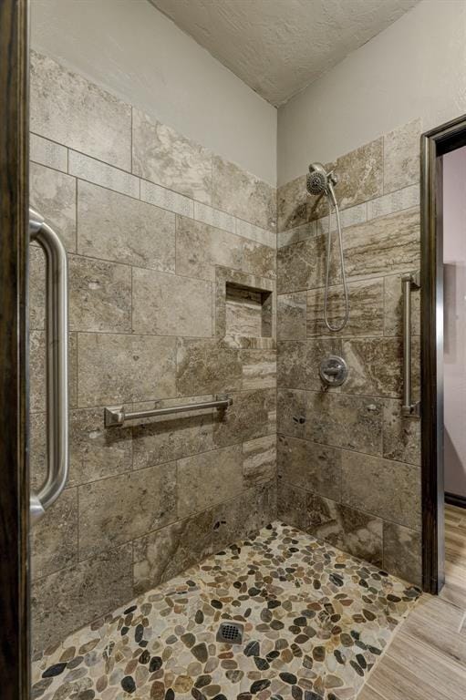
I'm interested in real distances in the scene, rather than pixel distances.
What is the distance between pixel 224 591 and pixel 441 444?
1.13 m

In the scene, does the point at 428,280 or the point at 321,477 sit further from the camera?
the point at 321,477

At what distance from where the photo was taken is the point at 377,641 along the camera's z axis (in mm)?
1176

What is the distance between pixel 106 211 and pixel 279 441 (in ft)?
5.00

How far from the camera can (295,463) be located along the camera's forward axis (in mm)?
1919

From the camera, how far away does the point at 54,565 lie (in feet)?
3.78

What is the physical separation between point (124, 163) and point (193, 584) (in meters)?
1.82

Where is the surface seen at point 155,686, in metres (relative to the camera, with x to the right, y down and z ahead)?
(-0.24, 1.03, 1.01)

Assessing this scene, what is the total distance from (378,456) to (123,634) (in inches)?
49.8

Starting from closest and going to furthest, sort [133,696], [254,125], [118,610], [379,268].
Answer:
[133,696] < [118,610] < [379,268] < [254,125]

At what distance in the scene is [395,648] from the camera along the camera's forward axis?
1.15 meters

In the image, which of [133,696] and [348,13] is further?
[348,13]

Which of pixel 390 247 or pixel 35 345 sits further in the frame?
pixel 390 247

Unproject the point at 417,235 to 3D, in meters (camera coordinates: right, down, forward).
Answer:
(0.81, -0.50, 1.44)

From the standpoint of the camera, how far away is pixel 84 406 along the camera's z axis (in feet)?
4.03

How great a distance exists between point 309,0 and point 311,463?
7.14 ft

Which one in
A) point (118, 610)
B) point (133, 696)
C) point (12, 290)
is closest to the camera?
point (12, 290)

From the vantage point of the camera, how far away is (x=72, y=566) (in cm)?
120

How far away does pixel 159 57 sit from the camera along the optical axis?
145cm

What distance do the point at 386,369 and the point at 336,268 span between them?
585mm

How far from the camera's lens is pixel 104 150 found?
1.28 m

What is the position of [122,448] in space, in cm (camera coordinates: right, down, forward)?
(-45, 40, 133)

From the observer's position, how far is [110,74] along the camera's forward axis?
4.27 ft
